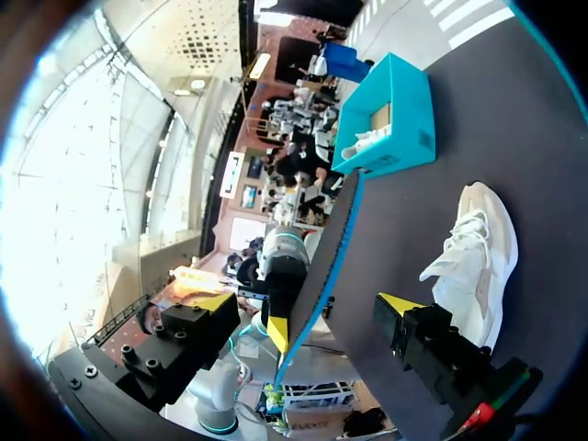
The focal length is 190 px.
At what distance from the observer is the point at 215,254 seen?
6470 millimetres

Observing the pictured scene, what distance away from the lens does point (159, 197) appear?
15.234 feet

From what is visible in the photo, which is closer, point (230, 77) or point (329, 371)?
point (329, 371)

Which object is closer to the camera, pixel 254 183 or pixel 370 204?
pixel 370 204

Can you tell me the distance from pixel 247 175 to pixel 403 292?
22.096 ft

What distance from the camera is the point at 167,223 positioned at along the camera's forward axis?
513.3 cm

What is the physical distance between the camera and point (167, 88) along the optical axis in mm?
3560

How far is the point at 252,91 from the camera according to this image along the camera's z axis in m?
5.450

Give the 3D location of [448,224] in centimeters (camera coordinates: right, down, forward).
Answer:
(28.7, -0.3, 31.5)

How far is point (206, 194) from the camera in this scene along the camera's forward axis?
6427mm

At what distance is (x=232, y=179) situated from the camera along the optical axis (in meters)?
6.457

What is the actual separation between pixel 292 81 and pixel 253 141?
8.506 feet

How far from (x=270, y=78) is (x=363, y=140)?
6371 mm

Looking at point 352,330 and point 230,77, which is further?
point 230,77

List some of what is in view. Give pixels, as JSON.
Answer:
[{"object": "shoe", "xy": [474, 254]}, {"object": "insole", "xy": [339, 243]}]

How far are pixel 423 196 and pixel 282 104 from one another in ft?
14.163

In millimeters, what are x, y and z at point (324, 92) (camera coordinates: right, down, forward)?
(453, -3351, 4002)

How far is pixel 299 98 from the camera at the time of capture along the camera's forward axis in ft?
12.854
